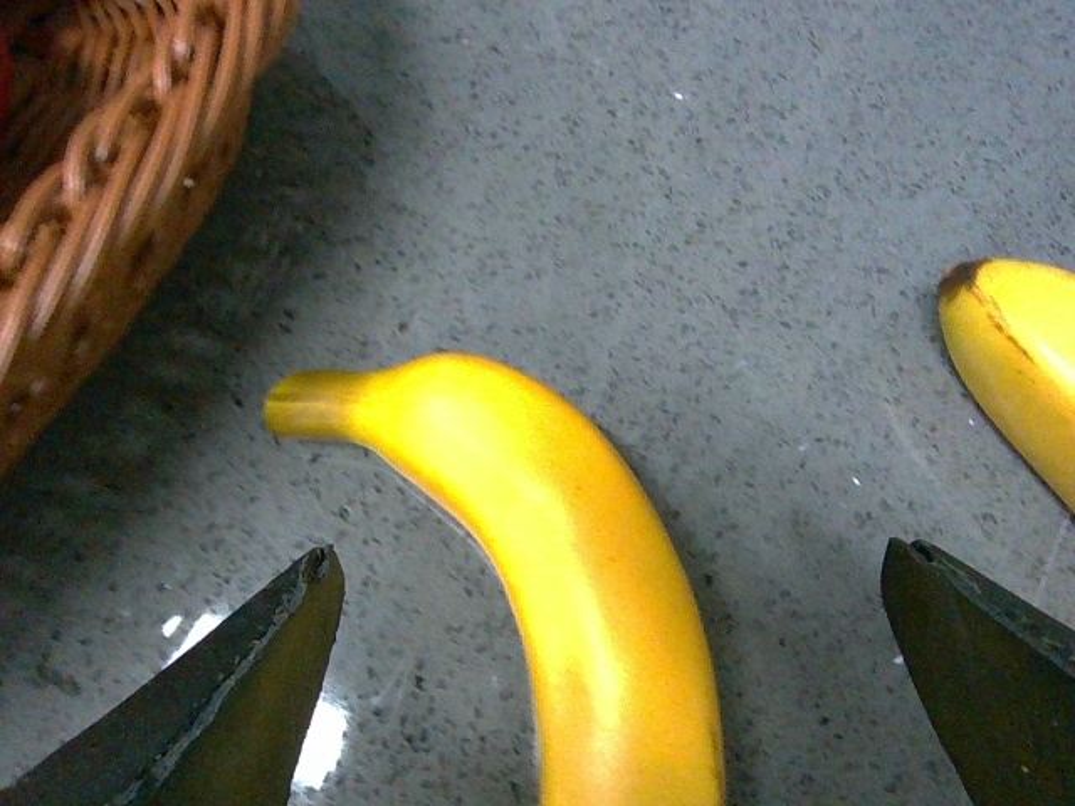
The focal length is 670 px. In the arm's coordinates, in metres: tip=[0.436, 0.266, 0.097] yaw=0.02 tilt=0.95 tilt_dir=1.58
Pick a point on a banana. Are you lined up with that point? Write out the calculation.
Banana: pixel (538, 523)
Spot straight below the gripper: (578, 591)
Offset right in the picture ~ -0.008 m
Offset up in the picture ~ 0.012 m
Picture right, in the arm's axes = (cos(yaw), sin(yaw)) = (cos(0.02), sin(0.02)) = (1.000, 0.020)
Picture up, in the arm's axes = (-sin(yaw), cos(yaw)) = (-0.020, 1.000)
Move = offset right * picture right + offset up * picture up = -0.008 * (1.000, 0.020) + 0.012 * (-0.020, 1.000) = (-0.008, 0.012) m
New position = tip + move = (0.436, 0.266) + (-0.008, 0.012) = (0.428, 0.278) m
Length of the move = sqrt((-0.008)**2 + 0.012**2) = 0.014 m
Lined up (within 0.02 m)? 0.014 < 0.02, so yes
